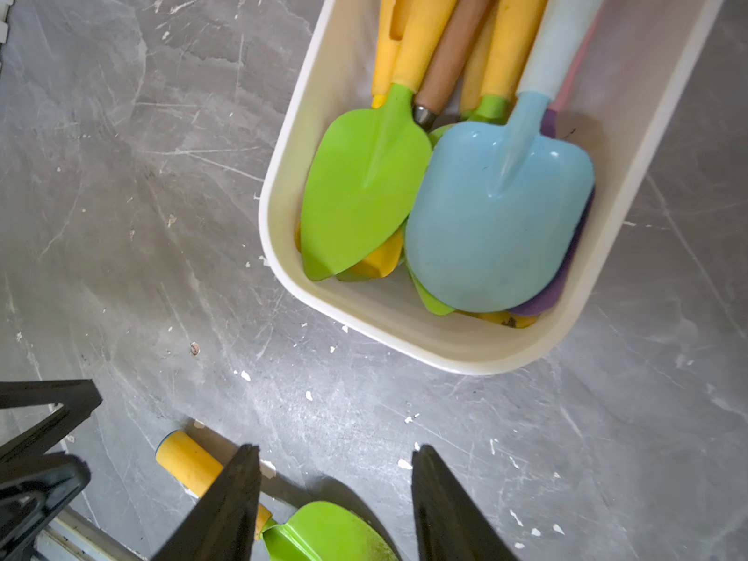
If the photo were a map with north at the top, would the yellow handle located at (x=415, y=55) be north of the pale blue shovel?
Yes.

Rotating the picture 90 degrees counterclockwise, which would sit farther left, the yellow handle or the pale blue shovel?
The yellow handle.

